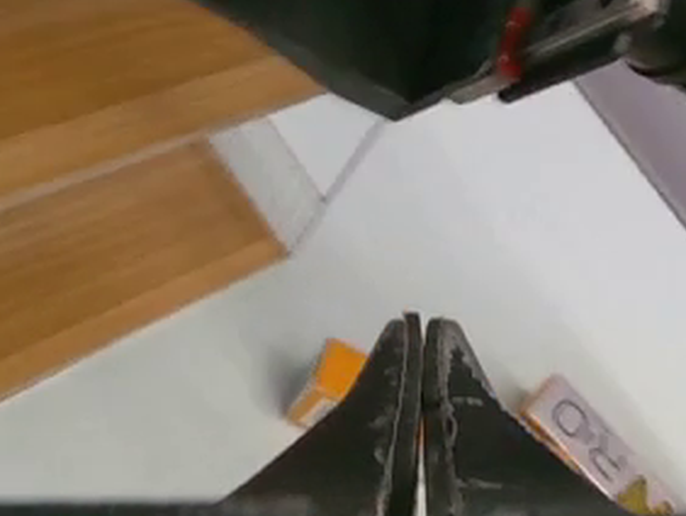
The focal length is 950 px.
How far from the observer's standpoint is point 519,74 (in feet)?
0.810

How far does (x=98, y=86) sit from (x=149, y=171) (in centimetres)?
28.3

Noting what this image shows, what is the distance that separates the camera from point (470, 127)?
83.2cm

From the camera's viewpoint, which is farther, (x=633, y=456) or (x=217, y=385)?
(x=633, y=456)

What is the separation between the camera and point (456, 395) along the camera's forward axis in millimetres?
109

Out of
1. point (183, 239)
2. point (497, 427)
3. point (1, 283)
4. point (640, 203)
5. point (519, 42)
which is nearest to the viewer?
point (497, 427)

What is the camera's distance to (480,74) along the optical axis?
9.78 inches

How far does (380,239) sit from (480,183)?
0.125 metres

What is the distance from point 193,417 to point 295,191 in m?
0.175

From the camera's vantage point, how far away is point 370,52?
27.2cm

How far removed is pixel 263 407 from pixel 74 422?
117mm

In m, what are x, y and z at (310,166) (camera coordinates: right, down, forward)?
(-0.024, -0.070, 0.733)

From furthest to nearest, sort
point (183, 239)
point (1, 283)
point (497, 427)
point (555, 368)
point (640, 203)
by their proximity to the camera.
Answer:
point (640, 203), point (555, 368), point (183, 239), point (1, 283), point (497, 427)

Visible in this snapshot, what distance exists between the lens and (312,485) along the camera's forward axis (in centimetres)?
8.5

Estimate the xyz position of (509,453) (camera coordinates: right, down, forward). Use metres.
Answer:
(0.016, 0.019, 0.091)

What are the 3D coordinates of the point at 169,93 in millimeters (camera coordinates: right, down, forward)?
(-70, -68, 396)

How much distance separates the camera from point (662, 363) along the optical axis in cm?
78.8

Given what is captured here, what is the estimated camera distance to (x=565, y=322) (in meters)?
0.765

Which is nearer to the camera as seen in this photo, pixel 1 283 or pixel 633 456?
pixel 1 283

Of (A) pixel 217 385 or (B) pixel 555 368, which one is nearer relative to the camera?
(A) pixel 217 385

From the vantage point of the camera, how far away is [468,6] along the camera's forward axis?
0.266 meters

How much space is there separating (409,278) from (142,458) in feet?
0.807
